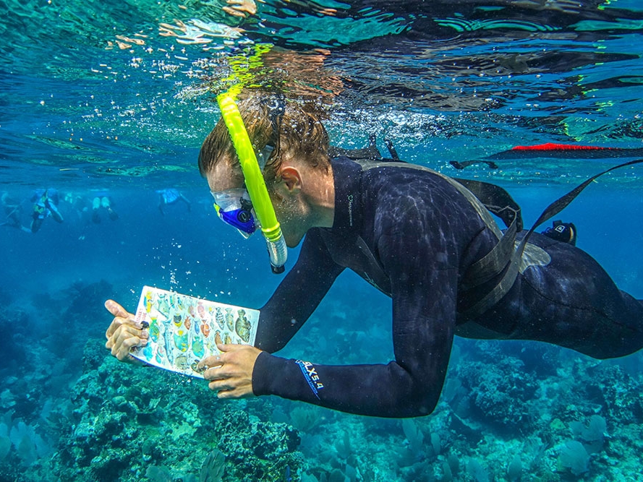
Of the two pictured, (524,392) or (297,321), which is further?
(524,392)

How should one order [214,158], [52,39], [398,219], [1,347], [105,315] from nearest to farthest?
[398,219], [214,158], [52,39], [1,347], [105,315]

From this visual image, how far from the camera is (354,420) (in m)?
11.6

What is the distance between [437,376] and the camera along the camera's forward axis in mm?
1787

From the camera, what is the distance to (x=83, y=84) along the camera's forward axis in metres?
8.00

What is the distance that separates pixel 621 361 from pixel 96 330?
2271cm

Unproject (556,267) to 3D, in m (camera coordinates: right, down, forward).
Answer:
(1.71, 0.19, 2.79)

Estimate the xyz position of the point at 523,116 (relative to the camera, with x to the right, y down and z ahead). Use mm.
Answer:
(5033, -3105, 9594)

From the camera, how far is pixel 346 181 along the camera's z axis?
2.53 m

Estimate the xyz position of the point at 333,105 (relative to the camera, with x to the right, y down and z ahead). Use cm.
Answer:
(26, -307, 874)

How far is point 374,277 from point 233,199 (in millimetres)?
1106

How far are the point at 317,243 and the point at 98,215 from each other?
65.9 feet

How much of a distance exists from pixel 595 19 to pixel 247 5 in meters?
4.12

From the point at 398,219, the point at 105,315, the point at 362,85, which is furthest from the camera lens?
the point at 105,315

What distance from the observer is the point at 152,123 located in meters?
11.8

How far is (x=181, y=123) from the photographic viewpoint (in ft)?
38.4

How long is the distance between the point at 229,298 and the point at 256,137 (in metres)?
25.6

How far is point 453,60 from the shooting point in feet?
19.4

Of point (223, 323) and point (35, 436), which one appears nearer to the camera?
point (223, 323)

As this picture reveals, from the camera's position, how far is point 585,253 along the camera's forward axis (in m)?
2.99

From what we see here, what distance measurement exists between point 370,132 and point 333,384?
10435 mm

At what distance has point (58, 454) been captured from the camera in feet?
25.9

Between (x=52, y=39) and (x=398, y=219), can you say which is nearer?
(x=398, y=219)
